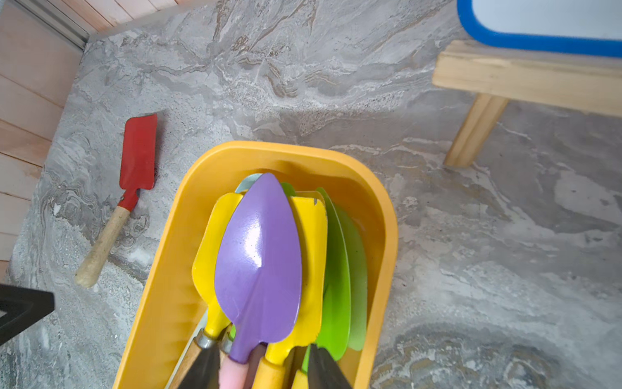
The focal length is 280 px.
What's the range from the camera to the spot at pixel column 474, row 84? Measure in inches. 5.6 inches
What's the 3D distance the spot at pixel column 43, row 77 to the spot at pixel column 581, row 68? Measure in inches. 29.7 inches
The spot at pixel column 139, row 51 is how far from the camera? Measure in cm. 40.5 centimetres
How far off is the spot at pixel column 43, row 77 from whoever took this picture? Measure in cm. 48.4 centimetres
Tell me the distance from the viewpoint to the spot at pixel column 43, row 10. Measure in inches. 18.1 inches
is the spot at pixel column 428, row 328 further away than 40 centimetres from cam no
